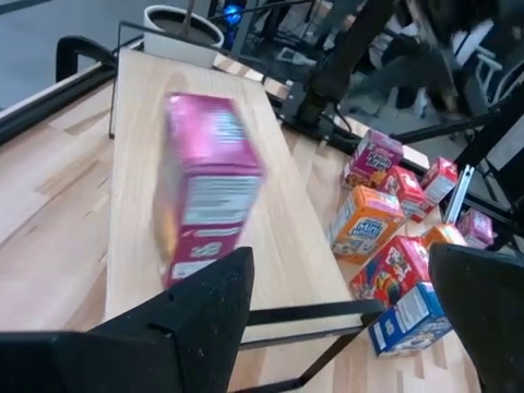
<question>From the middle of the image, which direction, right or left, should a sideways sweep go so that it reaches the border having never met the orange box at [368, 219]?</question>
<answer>left</answer>
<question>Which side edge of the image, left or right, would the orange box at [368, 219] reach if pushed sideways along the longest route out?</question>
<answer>left</answer>
